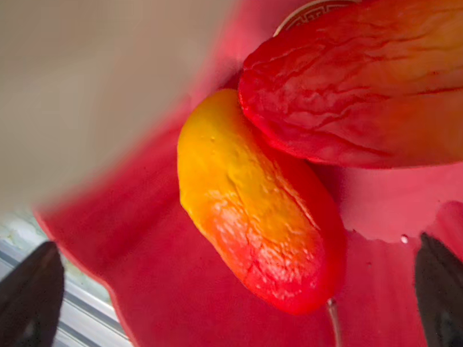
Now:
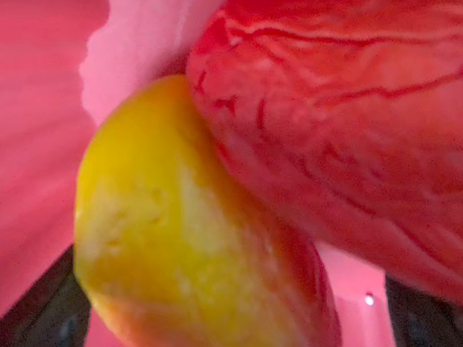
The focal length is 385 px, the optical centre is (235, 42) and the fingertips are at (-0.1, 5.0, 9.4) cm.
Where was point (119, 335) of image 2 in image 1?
[199, 225]
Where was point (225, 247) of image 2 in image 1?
[250, 165]
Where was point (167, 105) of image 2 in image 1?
[221, 103]
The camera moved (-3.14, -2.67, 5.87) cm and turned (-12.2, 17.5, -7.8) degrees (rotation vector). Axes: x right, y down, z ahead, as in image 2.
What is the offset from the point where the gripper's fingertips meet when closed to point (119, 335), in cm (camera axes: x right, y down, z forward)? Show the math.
Same point in image 1: (199, 225)
Lens distortion: small
Without the rotation = (199, 225) rotated by (12.2, -17.5, 7.8) degrees = (60, 129)
Disparity in y = 129 - 335 = -206 px
Pixels from centre = 129 - 42 = 87 px
Depth = (focal length * move down - pixels from centre * move ahead) / disparity = (385 * (-2.67) - 87 * 5.87) / (-206) = (-1027.95 - 510.69) / (-206) = -1538.64 / (-206) = 7.5 cm
Right of the camera ≈ -2.3 cm
Down from the camera ≈ 5.4 cm
From the fingertips = (right, down, depth) - fingertips = (-2.3, 5.4, 7.5) - (-0.1, 5.0, 9.4) = (-2.2, 0.4, -1.9) cm
Would closing now pinch that exact spot? maybe
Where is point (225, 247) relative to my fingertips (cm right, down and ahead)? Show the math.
Same point in image 1: (250, 165)
Lens distortion: small
Without the rotation = (250, 165) rotated by (12.2, -17.5, 7.8) degrees = (120, 75)
Disparity in y = 75 - 247 = -172 px
Pixels from centre = 75 - 42 = 33 px
Depth = (focal length * move down - pixels from centre * move ahead) / disparity = (385 * (-2.67) - 33 * 5.87) / (-172) = (-1027.95 - 193.71) / (-172) = -1221.66 / (-172) = 7.1 cm
Right of the camera ≈ -0.2 cm
Down from the camera ≈ 3.6 cm
From the fingertips = (right, down, depth) - fingertips = (-0.2, 3.6, 7.1) - (-0.1, 5.0, 9.4) = (-0.1, -1.4, -2.3) cm
Would closing now pinch that exact spot? no
